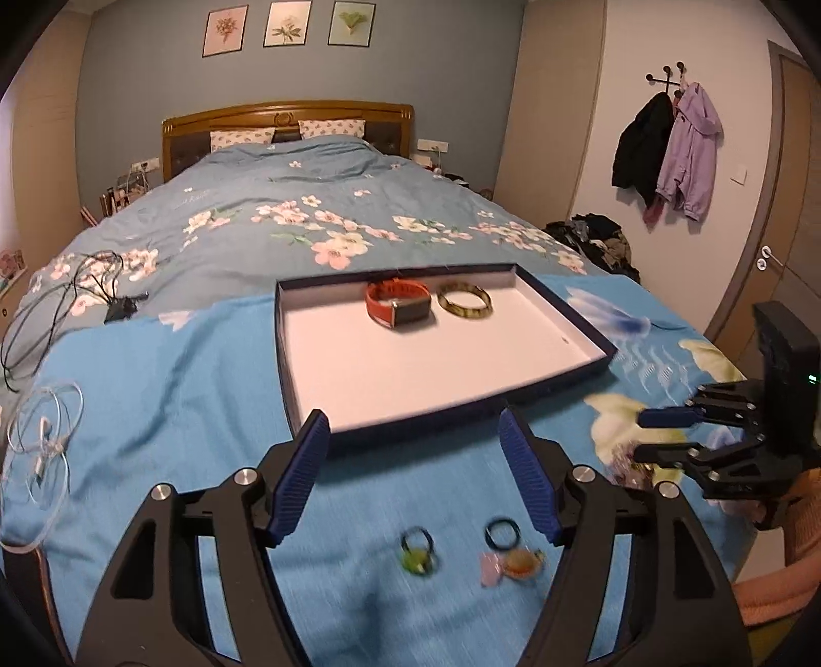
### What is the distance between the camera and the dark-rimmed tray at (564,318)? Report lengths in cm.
33.5

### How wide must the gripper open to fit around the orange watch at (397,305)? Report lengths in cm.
6.4

